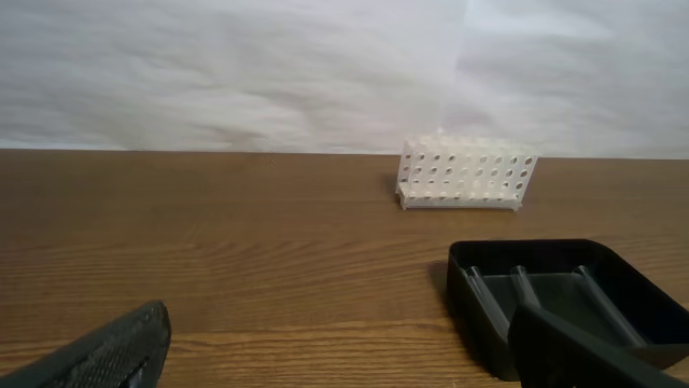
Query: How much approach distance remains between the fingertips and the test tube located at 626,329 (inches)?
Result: 6.7 inches or so.
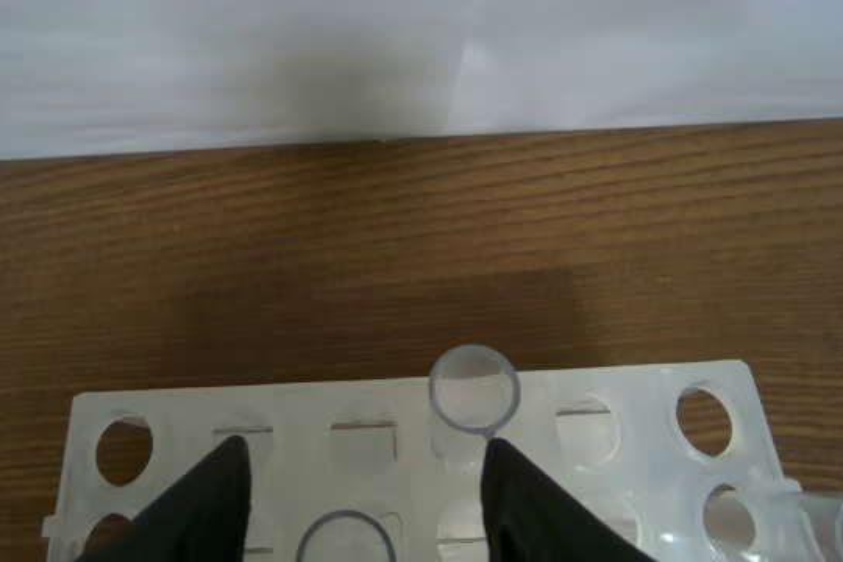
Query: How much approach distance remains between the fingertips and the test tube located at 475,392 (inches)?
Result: 1.4 inches or so.
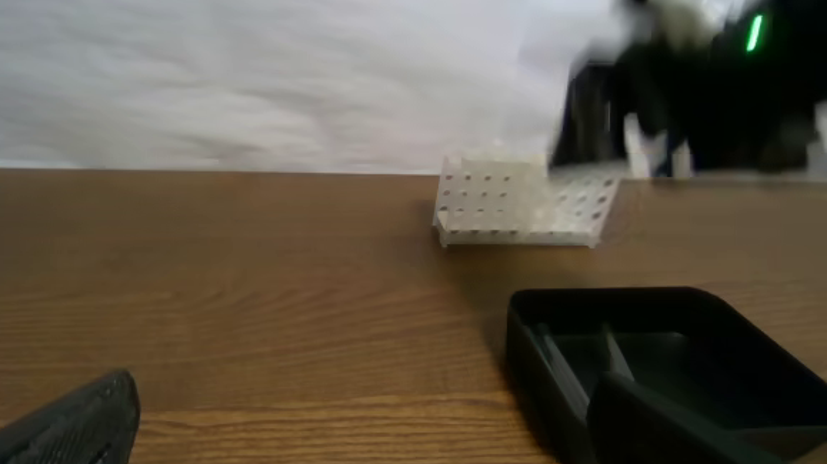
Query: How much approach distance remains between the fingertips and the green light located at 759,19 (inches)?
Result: 6.7 inches or so.
